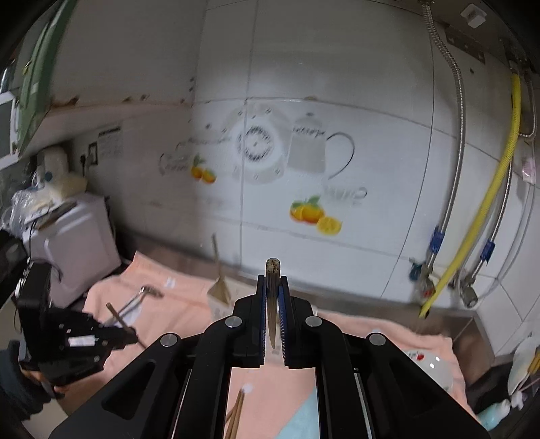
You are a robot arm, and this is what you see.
Input: the camera and pixel column 176, row 259 less than 32 centimetres apart?
Output: No.
Input: Pixel column 335, row 238 is how far from the camera in centimetres? Round it.
Output: 38 centimetres or so.
Input: how far behind pixel column 429, row 119, depth-wise, is pixel column 412, row 343 in centimetres? Round it.
Output: Around 11 centimetres, I think.
